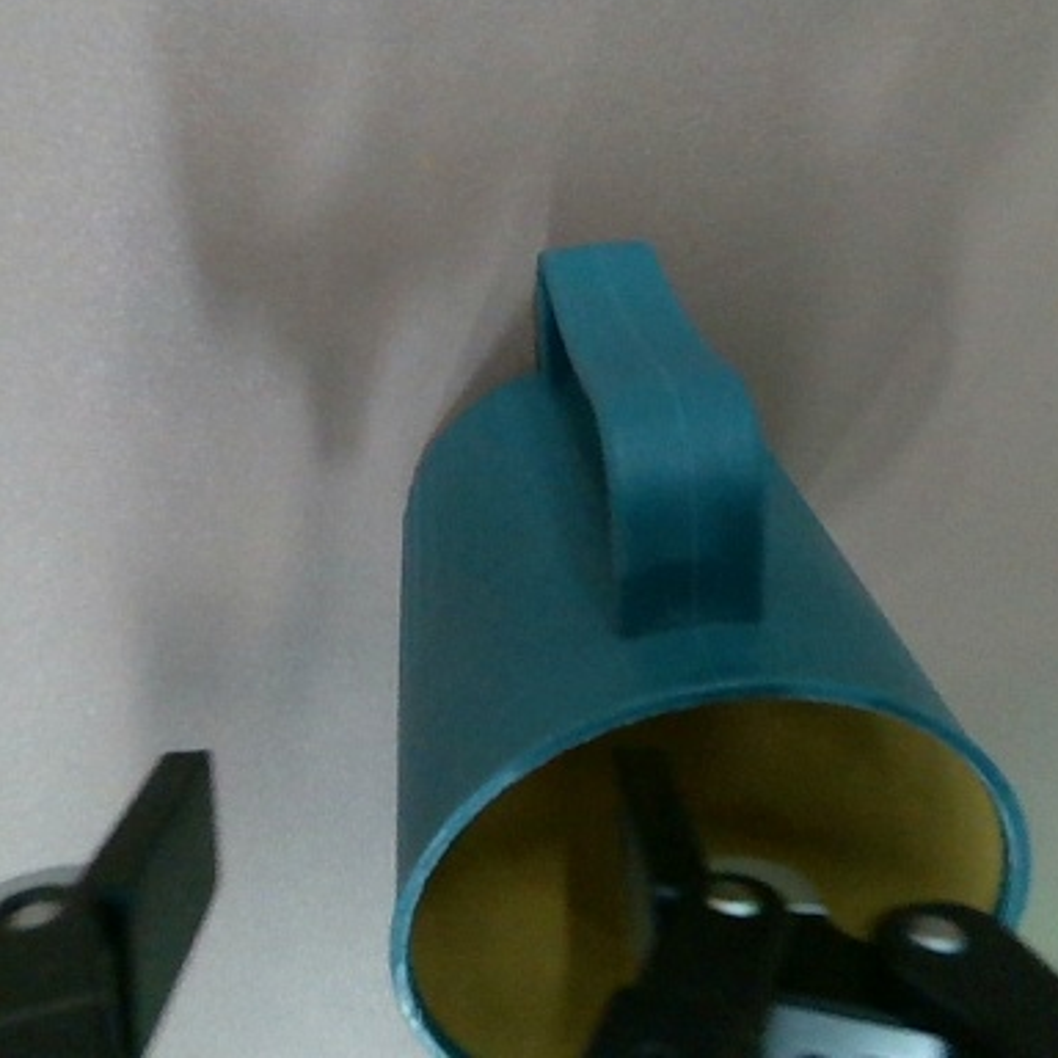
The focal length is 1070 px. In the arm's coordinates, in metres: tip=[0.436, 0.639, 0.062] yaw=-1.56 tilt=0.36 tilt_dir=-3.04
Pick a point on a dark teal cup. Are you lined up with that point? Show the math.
Dark teal cup: at (560, 618)
Going straight down, the gripper lands at: (415, 789)
Gap right in the picture ≈ 0.019 m
Gap up in the picture ≈ 0.045 m
Picture right, in the arm's axes = (cos(yaw), sin(yaw)) = (cos(-1.56), sin(-1.56)) = (0.011, -1.000)
Picture up, in the arm's axes = (-sin(yaw), cos(yaw)) = (1.000, 0.011)
Move = gap right × picture right + gap up × picture up = 0.019 × (0.011, -1.000) + 0.045 × (1.000, 0.011) = (0.045, -0.019) m
Goal = tip + move = (0.436, 0.639) + (0.045, -0.019) = (0.481, 0.620) m
Distance to move = √(0.045² + (-0.019)²) = 0.049 m
Lined up (within 0.02 m)? 0.049 ≥ 0.02, so no
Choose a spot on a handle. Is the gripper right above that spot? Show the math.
Handle: at (659, 439)
Going straight down, the gripper lands at: (415, 789)
Gap right in the picture ≈ 0.029 m
Gap up in the picture ≈ 0.072 m
Picture right, in the arm's axes = (cos(yaw), sin(yaw)) = (cos(-1.56), sin(-1.56)) = (0.011, -1.000)
Picture up, in the arm's axes = (-sin(yaw), cos(yaw)) = (1.000, 0.011)
Move = gap right × picture right + gap up × picture up = 0.029 × (0.011, -1.000) + 0.072 × (1.000, 0.011) = (0.072, -0.028) m
Goal = tip + move = (0.436, 0.639) + (0.072, -0.028) = (0.508, 0.611) m
Distance to move = √(0.072² + (-0.028)²) = 0.077 m
Lined up (within 0.02 m)? 0.077 ≥ 0.02, so no
